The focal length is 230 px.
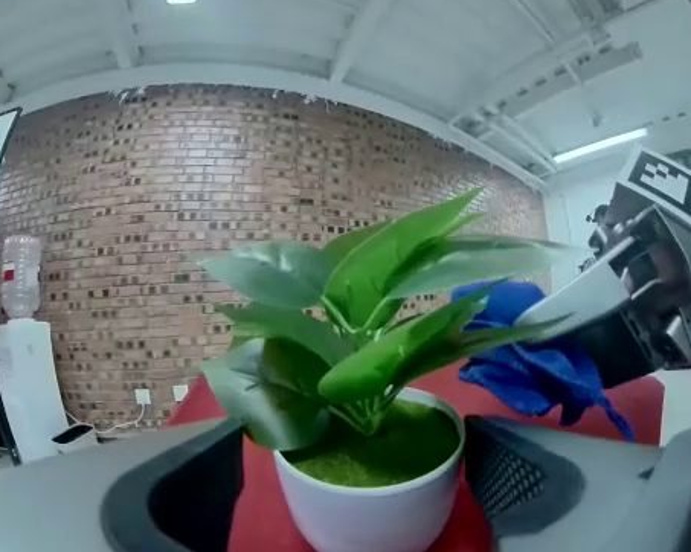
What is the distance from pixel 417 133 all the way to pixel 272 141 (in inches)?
58.78

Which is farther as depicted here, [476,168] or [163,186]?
[476,168]

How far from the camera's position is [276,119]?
167.1 centimetres

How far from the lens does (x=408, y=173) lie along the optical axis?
6.860 feet

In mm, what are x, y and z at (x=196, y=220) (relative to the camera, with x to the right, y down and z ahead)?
(-972, -379, 1389)

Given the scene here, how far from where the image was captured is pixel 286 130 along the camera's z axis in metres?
1.691

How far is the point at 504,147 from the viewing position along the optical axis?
2895mm

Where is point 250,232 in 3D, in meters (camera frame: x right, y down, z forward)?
(-0.630, -0.297, 1.512)

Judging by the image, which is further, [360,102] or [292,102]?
[360,102]

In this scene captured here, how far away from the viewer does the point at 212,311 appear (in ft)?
4.465

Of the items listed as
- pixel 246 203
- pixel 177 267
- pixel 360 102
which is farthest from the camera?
pixel 360 102

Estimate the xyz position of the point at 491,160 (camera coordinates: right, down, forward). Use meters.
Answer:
(1.961, -1.633, 2.715)

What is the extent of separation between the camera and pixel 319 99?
1842 mm

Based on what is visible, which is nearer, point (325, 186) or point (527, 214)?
point (325, 186)

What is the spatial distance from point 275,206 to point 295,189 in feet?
0.656

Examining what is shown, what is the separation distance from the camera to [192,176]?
4.610 feet

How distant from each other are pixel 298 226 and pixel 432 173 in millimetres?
1523

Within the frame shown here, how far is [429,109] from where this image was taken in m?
2.459

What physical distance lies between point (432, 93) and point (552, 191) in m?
2.898

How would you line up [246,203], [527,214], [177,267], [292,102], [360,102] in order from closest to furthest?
1. [177,267]
2. [246,203]
3. [292,102]
4. [360,102]
5. [527,214]

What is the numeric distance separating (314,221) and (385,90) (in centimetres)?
187.0

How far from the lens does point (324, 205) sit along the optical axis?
1.731m

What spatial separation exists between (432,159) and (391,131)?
52.6cm
